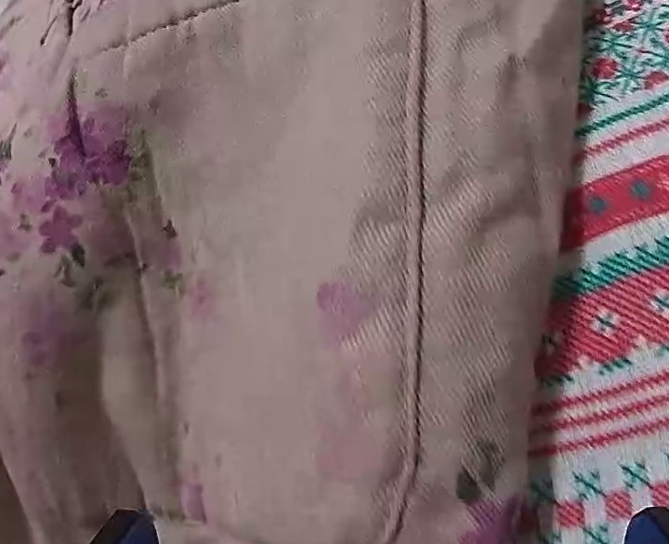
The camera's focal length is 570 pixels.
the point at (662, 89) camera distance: 130 mm.
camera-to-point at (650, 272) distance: 124 mm.
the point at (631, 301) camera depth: 126 mm.
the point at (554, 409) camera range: 133 mm.
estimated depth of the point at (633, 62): 136 mm.
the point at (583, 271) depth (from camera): 135 mm.
